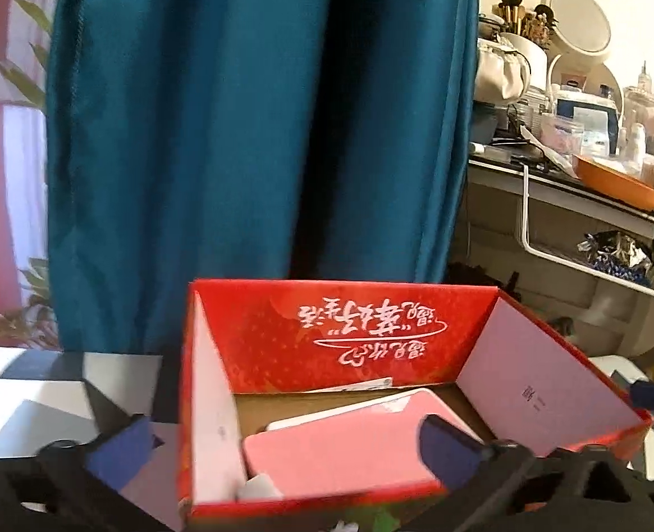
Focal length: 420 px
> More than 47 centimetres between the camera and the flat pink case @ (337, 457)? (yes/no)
no
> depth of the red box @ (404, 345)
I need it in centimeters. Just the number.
39.5
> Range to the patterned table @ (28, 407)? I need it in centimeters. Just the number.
31.2
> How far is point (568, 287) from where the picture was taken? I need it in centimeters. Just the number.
101.6
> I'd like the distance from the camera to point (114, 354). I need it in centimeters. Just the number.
42.6
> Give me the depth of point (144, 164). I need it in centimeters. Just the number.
33.8
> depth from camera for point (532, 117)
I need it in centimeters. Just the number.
69.7
